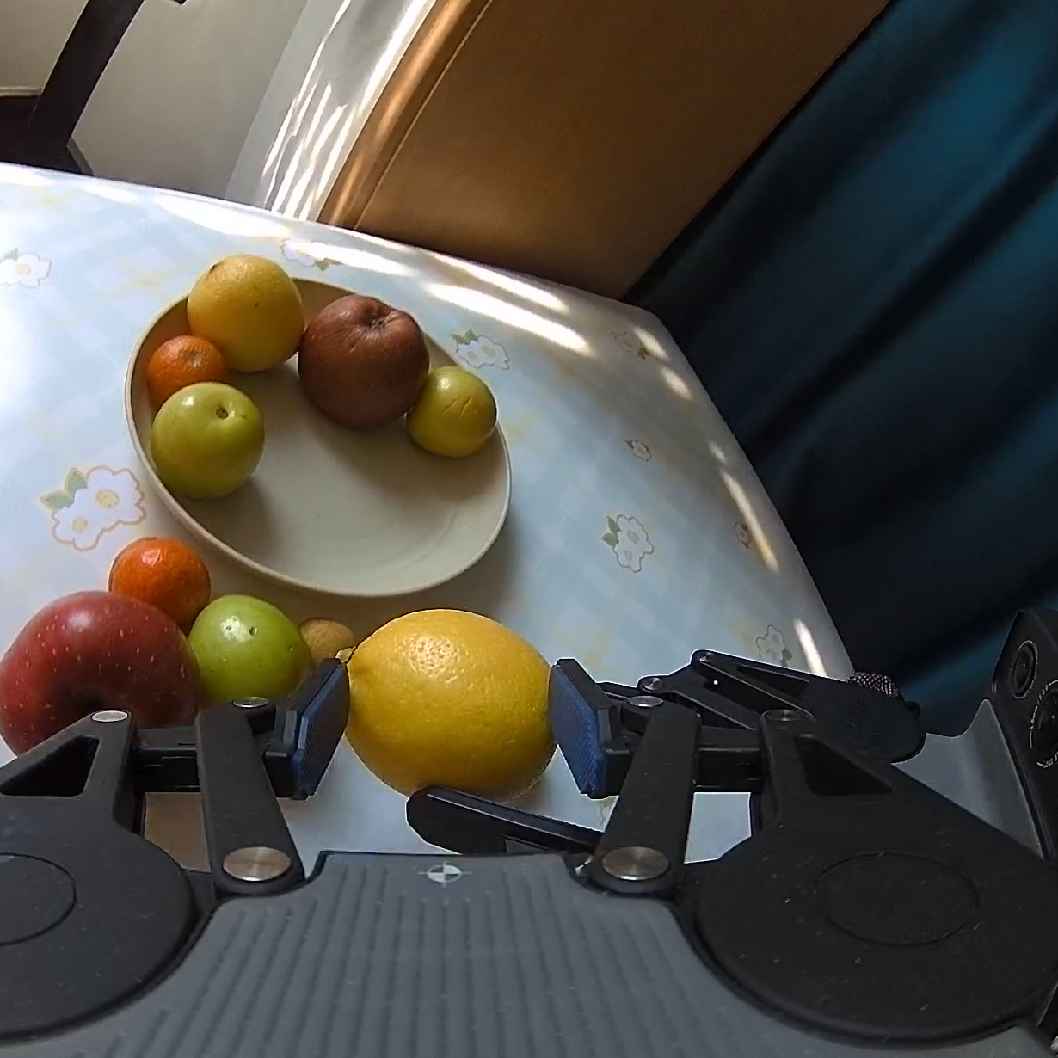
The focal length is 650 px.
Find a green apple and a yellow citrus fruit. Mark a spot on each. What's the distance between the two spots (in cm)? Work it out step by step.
Green apple: at (206, 431), depth ≈ 23.8 cm
Yellow citrus fruit: at (450, 691), depth ≈ 15.0 cm
Gap across the image ≈ 12.1 cm
Depth gap = 23.8 - 15.0 = 8.8 cm
Total distance = sqrt(gap across the image^2 + depth gap^2) = sqrt(12.1^2 + 8.8^2) = 15.0 cm
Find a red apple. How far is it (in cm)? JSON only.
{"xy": [92, 652], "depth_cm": 15.6}
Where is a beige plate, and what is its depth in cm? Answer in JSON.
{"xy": [340, 512], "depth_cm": 29.9}
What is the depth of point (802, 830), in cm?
6.0
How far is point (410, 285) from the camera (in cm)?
44.1
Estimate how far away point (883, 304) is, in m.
0.485
